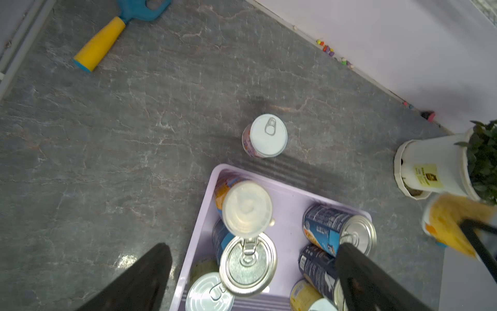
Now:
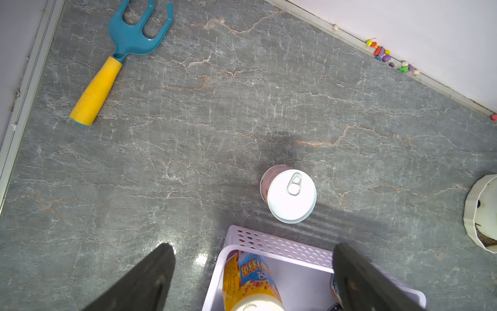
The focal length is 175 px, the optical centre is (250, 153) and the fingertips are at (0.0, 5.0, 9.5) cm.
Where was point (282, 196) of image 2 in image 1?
[261, 135]
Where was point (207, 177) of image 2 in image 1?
[197, 128]
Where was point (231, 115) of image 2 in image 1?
[217, 79]
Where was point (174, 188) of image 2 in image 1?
[167, 136]
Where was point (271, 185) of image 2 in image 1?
[253, 127]
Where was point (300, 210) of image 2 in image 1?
[276, 147]
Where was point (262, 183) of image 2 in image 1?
[243, 135]
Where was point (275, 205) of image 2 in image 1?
[256, 142]
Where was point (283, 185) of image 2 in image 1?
[261, 126]
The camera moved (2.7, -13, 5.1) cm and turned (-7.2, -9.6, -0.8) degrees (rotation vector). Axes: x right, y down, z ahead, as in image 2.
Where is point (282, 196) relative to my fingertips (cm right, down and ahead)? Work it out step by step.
Match in image 1: (261, 135)
Lens distortion: small
Without the rotation = (261, 135) rotated by (7.2, 9.6, 0.8) degrees = (292, 112)
Disparity in y = 112 - 196 = -84 px
Pixels from centre = 112 - 153 = -41 px
Depth = (focal length * move down - pixels from centre * move ahead) / disparity = (175 * (-13) - (-41) * 5.1) / (-84) = (-2275 - (-209.1)) / (-84) = -2065.9 / (-84) = 24.6 cm
Right of the camera ~ 4.5 cm
Down from the camera ~ 5.7 cm
From the fingertips = (right, down, depth) - fingertips = (4.5, 5.7, 24.6) - (0.0, 5.0, 9.5) = (4.5, 0.7, 15.1) cm
Between the fingers? no
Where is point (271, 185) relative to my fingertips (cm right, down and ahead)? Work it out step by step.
Match in image 1: (253, 127)
Lens distortion: small
Without the rotation = (253, 127) rotated by (7.2, 9.6, 0.8) degrees = (284, 104)
Disparity in y = 104 - 185 = -81 px
Pixels from centre = 104 - 153 = -49 px
Depth = (focal length * move down - pixels from centre * move ahead) / disparity = (175 * (-13) - (-49) * 5.1) / (-81) = (-2275 - (-249.9)) / (-81) = -2025.1 / (-81) = 25.0 cm
Right of the camera ~ 3.1 cm
Down from the camera ~ 4.3 cm
From the fingertips = (right, down, depth) - fingertips = (3.1, 4.3, 25.0) - (0.0, 5.0, 9.5) = (3.1, -0.7, 15.5) cm
Between the fingers? no
